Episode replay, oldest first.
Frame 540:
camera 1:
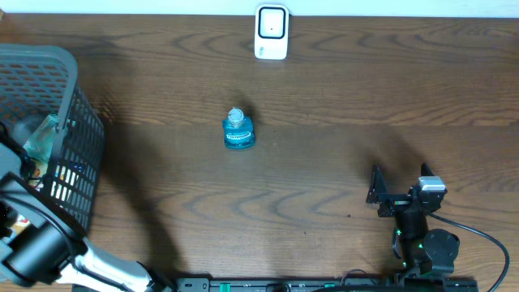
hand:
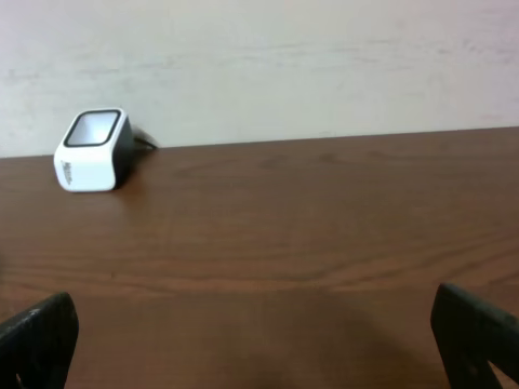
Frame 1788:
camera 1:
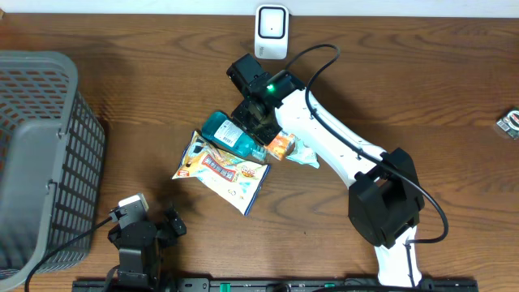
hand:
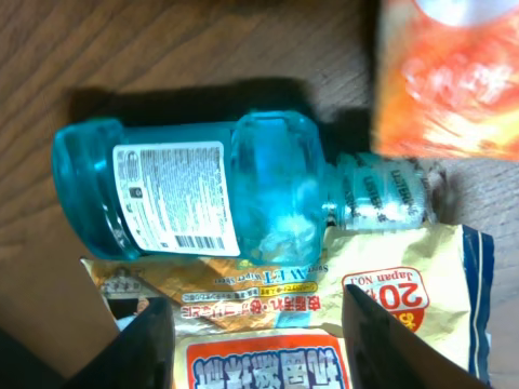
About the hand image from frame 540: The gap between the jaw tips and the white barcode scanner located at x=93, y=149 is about 43.9cm.
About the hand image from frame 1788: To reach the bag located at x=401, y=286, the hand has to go right.
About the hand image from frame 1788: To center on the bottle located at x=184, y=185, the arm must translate left.
